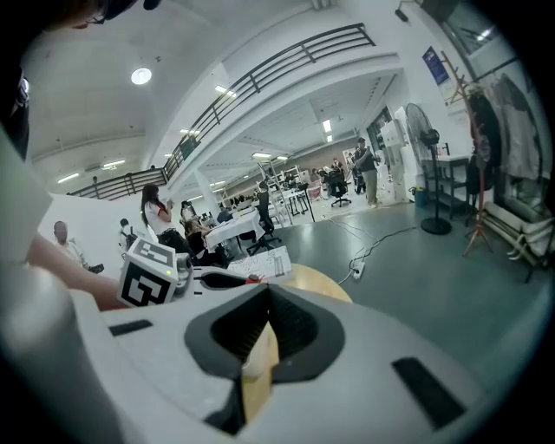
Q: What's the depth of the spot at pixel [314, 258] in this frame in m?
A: Depth: 1.55 m.
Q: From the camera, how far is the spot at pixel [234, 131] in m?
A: 2.45 m or so.
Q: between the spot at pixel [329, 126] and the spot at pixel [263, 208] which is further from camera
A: The spot at pixel [329, 126].
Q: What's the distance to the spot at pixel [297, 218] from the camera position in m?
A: 3.97 m.
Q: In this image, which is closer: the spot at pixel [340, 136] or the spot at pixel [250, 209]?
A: The spot at pixel [250, 209], it seems.
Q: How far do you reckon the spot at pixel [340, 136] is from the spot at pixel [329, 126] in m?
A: ~1.91 m
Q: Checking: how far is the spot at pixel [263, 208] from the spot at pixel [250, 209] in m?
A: Close to 0.21 m.
